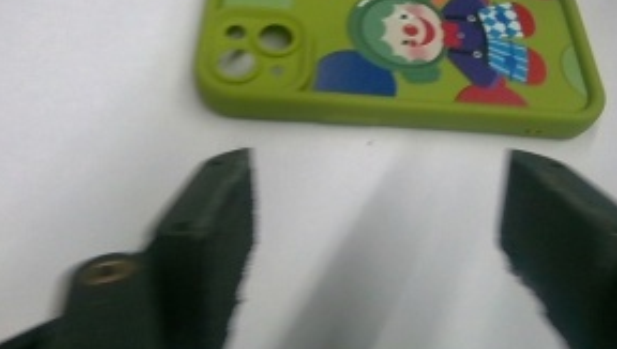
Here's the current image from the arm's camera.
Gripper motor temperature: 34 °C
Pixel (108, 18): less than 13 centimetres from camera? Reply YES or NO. NO
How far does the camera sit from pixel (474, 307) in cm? 14.4
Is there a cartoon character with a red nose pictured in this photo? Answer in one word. Yes
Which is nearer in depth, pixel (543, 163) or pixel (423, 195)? pixel (543, 163)
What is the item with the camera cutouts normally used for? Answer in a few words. Protecting a phone
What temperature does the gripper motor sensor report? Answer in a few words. 34 °C
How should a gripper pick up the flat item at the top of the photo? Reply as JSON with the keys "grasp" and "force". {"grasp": "pinch it across its narrower side by the raised edges", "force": "gentle"}
